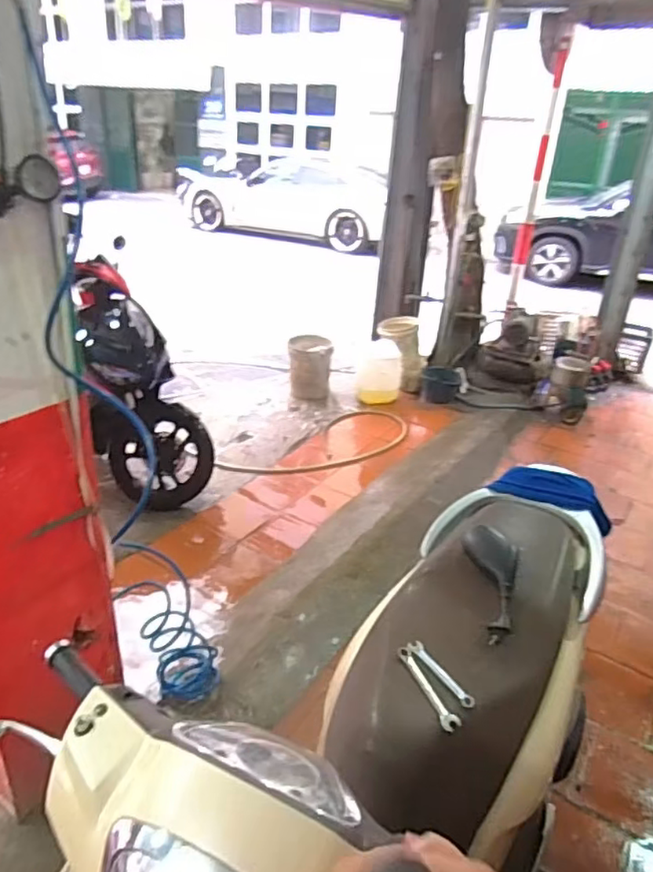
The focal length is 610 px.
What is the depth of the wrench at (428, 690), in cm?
104.8
